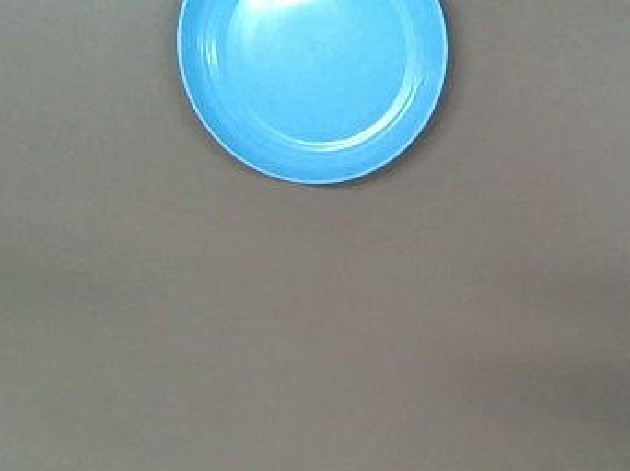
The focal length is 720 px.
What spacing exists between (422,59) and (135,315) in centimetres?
31.6

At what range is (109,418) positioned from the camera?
2.116 ft

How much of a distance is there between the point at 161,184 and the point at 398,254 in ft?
0.652

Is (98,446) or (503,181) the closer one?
(503,181)

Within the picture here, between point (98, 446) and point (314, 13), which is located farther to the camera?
point (98, 446)

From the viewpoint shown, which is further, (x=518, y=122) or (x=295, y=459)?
(x=295, y=459)

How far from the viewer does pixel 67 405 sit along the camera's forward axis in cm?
64.7

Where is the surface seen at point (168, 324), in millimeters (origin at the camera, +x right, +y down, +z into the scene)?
(-120, 75, 619)

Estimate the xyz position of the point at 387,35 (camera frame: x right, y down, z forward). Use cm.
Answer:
(5.6, -15.1, 53.8)

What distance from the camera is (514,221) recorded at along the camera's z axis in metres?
0.561

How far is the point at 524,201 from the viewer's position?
21.92 inches

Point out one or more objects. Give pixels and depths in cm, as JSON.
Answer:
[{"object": "blue plate", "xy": [312, 45], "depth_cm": 54.8}]

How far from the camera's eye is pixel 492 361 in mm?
589

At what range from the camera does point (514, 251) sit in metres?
0.566

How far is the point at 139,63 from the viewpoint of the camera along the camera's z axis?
57.5 centimetres

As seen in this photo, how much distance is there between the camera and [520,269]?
56.9cm

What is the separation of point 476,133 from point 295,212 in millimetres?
158

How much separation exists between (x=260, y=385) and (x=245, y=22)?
0.297 m
